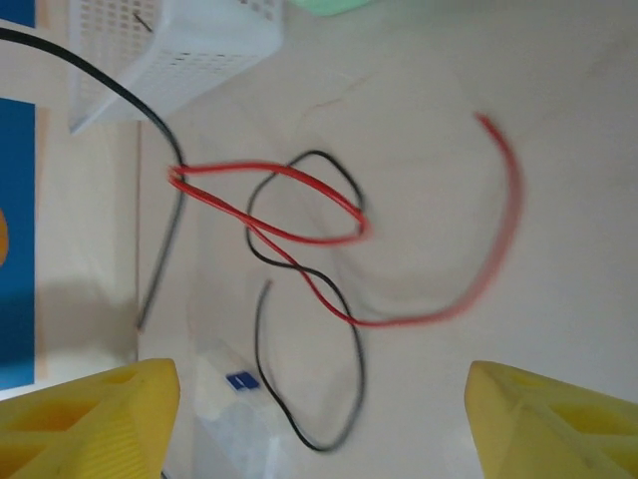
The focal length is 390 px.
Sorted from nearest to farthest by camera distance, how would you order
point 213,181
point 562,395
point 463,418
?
1. point 562,395
2. point 463,418
3. point 213,181

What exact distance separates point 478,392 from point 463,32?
6.91 inches

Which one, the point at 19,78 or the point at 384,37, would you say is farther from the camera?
the point at 19,78

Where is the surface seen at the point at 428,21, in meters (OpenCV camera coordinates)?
(0.059, -0.116, 0.207)

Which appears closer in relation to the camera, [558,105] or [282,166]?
[558,105]

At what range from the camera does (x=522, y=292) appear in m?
0.170

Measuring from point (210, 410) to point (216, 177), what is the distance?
0.750ft

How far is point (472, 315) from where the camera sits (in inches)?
7.42

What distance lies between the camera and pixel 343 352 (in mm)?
257

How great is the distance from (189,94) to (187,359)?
293 millimetres

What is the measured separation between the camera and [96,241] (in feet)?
2.053

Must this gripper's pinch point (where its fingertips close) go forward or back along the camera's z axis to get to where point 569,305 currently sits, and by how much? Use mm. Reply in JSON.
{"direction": "forward", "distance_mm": 63}

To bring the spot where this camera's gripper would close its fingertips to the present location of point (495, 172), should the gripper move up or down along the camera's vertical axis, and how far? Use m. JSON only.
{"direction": "up", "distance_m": 0.065}

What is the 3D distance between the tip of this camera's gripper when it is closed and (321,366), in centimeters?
18.8

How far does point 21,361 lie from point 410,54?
0.660m

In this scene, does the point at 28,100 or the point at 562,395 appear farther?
the point at 28,100

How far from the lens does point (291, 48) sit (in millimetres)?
300

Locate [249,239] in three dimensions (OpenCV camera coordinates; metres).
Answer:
(-0.060, 0.000, 0.348)

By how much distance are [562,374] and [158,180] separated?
51.4 cm

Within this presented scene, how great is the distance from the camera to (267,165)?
324 millimetres

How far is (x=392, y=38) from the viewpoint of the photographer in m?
0.226

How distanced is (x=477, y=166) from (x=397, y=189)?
0.048 metres

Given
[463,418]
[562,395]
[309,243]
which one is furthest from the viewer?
[309,243]

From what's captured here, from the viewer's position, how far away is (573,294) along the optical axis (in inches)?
6.12

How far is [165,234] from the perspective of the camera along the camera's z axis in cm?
51.0

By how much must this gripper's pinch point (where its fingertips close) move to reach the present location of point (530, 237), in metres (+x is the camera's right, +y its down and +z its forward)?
(0.091, -0.035, 0.074)

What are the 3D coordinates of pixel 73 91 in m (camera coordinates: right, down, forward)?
(-0.293, -0.178, 0.466)
